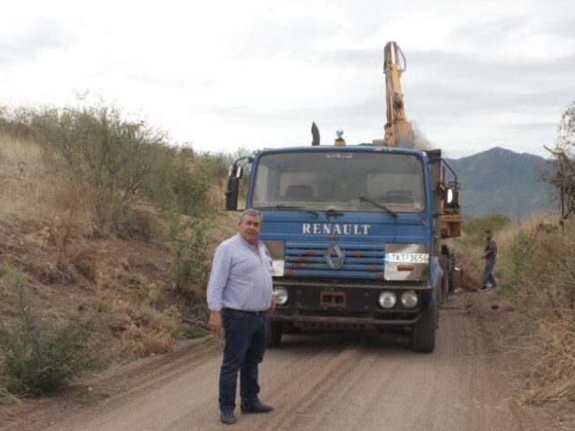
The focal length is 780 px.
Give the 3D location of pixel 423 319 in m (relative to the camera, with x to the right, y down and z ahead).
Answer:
(1.71, 1.31, 9.75)

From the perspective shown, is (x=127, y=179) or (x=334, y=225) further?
(x=127, y=179)

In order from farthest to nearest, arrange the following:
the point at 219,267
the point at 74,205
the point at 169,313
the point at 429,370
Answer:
the point at 74,205 → the point at 169,313 → the point at 429,370 → the point at 219,267

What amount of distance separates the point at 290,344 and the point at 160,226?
607cm

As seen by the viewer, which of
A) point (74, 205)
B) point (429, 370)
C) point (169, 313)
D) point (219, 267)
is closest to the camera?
point (219, 267)

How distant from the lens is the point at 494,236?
104ft

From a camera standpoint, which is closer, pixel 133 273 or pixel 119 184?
pixel 133 273

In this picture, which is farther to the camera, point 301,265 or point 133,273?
point 133,273

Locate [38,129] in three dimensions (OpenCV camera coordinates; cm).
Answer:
(-523, -180, 1651)

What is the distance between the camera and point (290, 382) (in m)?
8.13

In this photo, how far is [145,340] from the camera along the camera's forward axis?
9.78 m

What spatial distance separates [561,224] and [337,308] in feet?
16.9

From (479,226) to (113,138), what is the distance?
88.6 ft

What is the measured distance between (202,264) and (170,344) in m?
3.28

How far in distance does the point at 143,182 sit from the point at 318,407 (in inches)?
371

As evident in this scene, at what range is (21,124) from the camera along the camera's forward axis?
72.1 feet

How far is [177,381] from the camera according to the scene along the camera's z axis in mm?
8226

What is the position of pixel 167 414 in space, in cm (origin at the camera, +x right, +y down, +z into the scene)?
(-104, 173, 676)

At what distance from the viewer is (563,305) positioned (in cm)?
965

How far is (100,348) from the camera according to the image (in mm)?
9250

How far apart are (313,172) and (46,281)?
4.01 m

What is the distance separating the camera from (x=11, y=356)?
7.25m

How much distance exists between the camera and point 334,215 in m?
9.65
